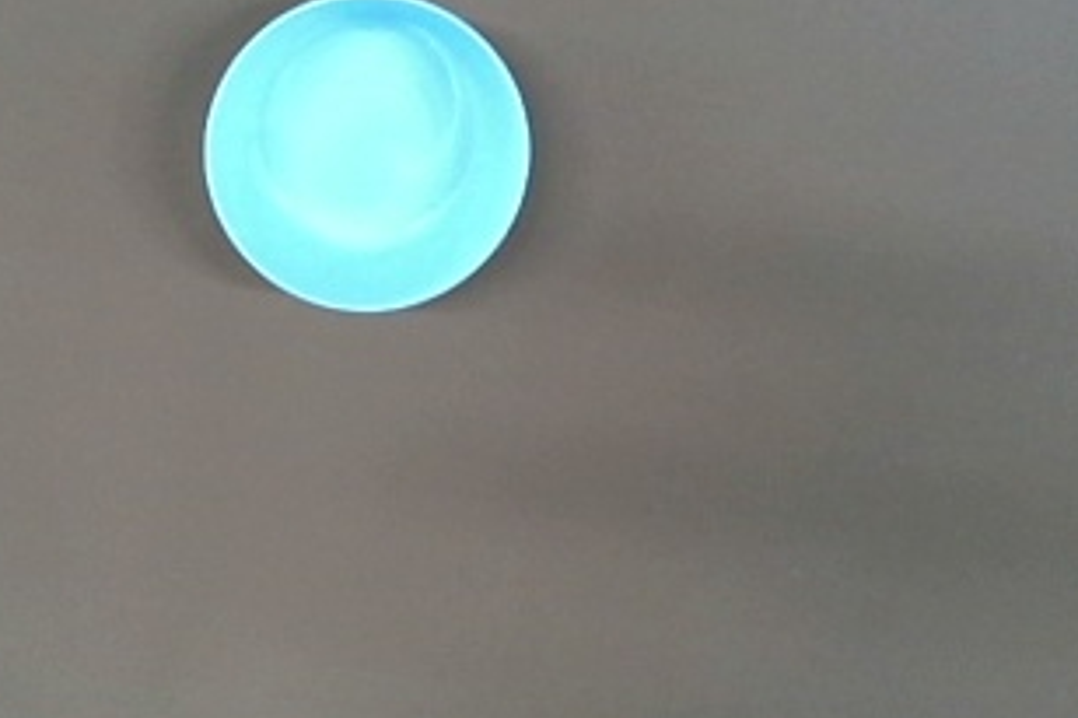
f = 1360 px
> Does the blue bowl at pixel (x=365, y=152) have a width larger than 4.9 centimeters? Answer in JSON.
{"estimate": true}
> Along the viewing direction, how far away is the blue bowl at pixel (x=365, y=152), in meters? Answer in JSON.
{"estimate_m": 0.541}
